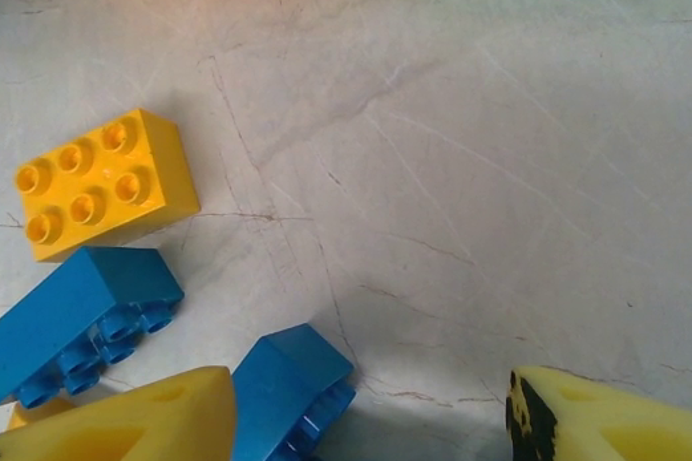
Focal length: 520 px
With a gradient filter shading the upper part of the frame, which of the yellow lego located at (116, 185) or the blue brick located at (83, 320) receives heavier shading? the yellow lego
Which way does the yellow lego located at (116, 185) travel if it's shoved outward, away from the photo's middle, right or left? left
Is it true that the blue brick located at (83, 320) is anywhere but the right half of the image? yes
